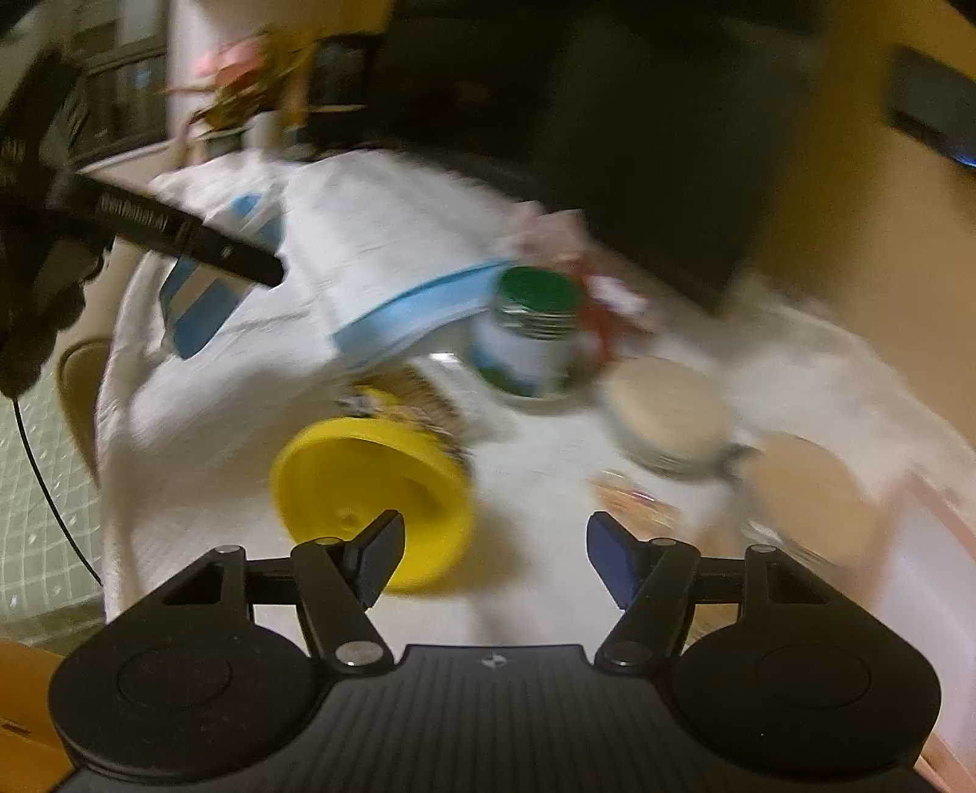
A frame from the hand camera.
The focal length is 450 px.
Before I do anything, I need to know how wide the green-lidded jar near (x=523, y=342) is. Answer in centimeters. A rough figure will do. 7 centimeters, roughly.
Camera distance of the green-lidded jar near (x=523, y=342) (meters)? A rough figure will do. I'd estimate 0.28 meters.
